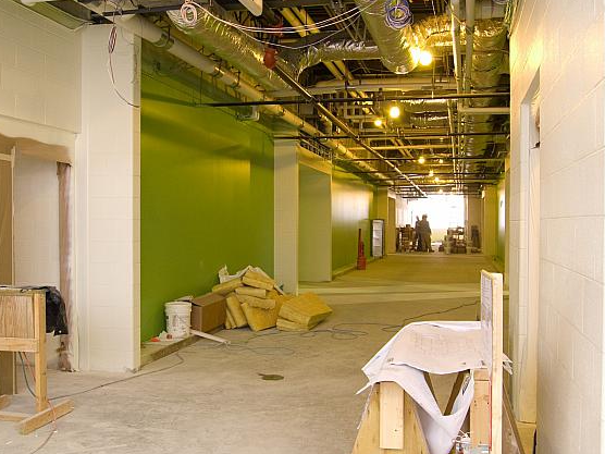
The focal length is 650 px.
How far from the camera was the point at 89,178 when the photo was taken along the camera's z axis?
605 cm

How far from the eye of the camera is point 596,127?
6.05 feet

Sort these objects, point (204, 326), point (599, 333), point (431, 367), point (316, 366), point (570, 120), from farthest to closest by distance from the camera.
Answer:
point (204, 326) → point (316, 366) → point (431, 367) → point (570, 120) → point (599, 333)

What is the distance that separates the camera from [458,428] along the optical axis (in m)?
3.00

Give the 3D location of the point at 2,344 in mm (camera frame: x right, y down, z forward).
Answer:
(-2066, 810, 4452)

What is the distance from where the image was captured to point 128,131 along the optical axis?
19.6 feet

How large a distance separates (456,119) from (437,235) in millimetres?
31251

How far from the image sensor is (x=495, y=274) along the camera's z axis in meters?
2.14

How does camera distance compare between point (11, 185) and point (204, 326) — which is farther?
point (204, 326)

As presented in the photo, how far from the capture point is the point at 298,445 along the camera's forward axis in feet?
13.3

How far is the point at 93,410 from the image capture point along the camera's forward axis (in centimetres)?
475

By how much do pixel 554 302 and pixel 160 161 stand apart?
548 centimetres

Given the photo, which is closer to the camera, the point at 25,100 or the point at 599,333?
the point at 599,333

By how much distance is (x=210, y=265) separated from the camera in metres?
8.93

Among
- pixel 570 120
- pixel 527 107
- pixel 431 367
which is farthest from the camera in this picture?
pixel 527 107

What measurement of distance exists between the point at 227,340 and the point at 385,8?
4424 millimetres

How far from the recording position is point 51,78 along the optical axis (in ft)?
18.5

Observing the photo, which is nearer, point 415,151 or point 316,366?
point 316,366

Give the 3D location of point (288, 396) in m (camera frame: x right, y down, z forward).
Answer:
(-0.11, 1.37, 5.22)

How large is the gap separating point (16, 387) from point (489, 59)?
5.16 meters

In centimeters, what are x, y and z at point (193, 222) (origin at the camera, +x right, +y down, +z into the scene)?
(-140, -6, 831)

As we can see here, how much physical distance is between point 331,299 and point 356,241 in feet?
29.6

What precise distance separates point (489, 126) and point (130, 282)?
20.8 feet
